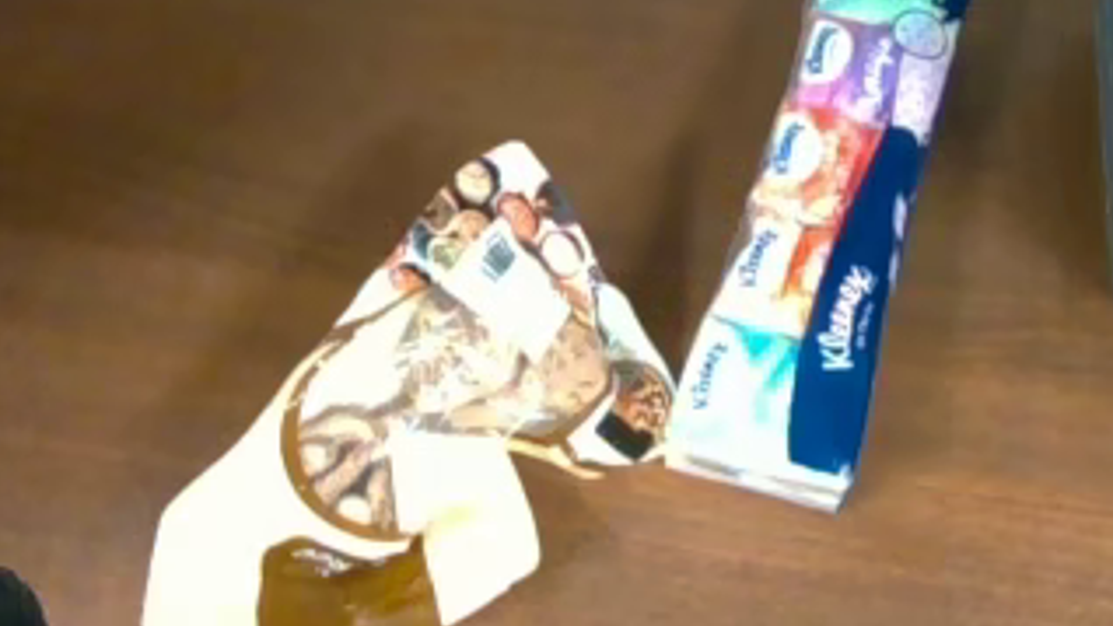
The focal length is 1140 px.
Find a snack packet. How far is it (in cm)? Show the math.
Pixel: (344, 540)
Edge pixels: (302, 361), (538, 564)
Apparent size = √((538 − 302)² + (564 − 361)²) = 311 px
Actual size ≈ 11.9 cm
Depth = focal length × actual size ÷ apparent size = 1140 × 11.9 ÷ 311 = 43.6 cm
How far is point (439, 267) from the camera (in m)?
0.442
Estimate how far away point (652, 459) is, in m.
0.482
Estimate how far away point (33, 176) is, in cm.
55.1
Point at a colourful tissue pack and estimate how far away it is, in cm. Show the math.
Pixel: (778, 372)
Edge pixels: (747, 201), (899, 239)
Apparent size = √((899 − 747)² + (239 − 201)²) = 157 px
Actual size ≈ 6.5 cm
Depth = focal length × actual size ÷ apparent size = 1140 × 6.5 ÷ 157 = 47.2 cm
